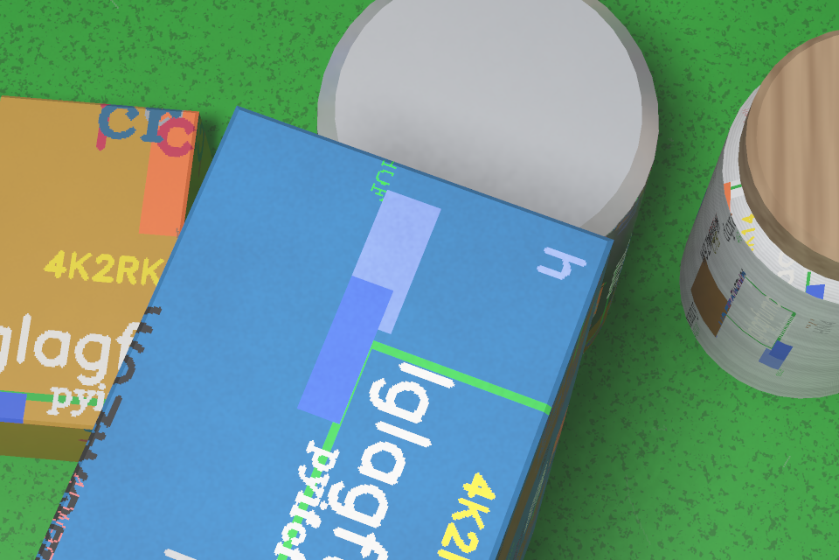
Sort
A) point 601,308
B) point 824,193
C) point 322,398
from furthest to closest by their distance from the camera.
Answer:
point 601,308 > point 824,193 > point 322,398

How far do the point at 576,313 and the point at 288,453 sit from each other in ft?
0.151

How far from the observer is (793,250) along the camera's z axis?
426 millimetres

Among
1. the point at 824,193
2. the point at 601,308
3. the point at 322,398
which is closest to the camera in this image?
the point at 322,398

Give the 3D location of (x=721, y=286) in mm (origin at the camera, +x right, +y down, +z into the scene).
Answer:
(72, 2, 472)

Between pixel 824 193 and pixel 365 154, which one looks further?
pixel 824 193

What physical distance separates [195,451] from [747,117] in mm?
194

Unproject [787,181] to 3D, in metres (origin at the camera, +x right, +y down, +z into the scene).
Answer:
(0.079, -0.021, 0.422)

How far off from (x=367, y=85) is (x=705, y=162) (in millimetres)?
144

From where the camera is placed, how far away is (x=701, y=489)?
508 mm

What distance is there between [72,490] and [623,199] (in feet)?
0.572

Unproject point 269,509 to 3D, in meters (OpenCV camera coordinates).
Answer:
(-0.021, 0.032, 0.277)

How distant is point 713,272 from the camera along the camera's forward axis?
18.64 inches

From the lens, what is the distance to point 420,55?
1.399 feet

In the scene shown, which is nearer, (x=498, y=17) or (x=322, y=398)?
(x=322, y=398)

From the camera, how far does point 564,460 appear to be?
0.511 metres

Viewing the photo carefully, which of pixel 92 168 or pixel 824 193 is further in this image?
pixel 92 168

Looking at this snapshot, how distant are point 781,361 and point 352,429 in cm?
22.6

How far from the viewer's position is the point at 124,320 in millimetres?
481

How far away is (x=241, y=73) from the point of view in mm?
545

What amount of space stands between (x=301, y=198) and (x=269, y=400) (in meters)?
0.031

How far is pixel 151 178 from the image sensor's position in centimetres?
49.2

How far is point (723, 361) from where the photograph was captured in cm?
50.7
